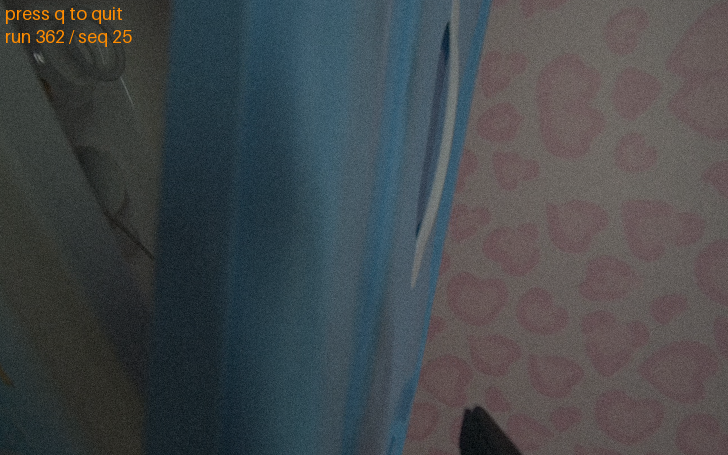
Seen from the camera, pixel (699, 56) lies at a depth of 0.386 meters.
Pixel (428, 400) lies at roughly 0.541 meters from the camera.
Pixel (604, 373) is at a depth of 0.481 meters.
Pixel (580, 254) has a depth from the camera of 0.453 meters.
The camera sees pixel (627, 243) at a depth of 0.441 meters.
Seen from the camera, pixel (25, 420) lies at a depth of 0.136 meters.
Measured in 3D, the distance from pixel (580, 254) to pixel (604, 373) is 0.145 meters.
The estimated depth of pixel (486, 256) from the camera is 0.475 meters.
